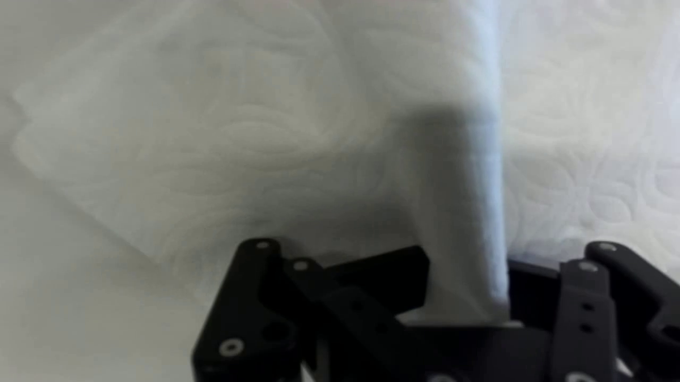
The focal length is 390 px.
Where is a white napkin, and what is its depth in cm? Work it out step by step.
Pixel: (244, 118)
Edges: (22, 161), (500, 161)
Apparent size = 500 - 22 = 478 px
Physical size: about 14.8 cm
Depth = focal length * physical size / apparent size = 390 * 14.8 / 478 = 12.1 cm
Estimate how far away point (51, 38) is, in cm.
10.7
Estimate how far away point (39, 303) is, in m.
0.137
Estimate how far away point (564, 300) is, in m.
0.091
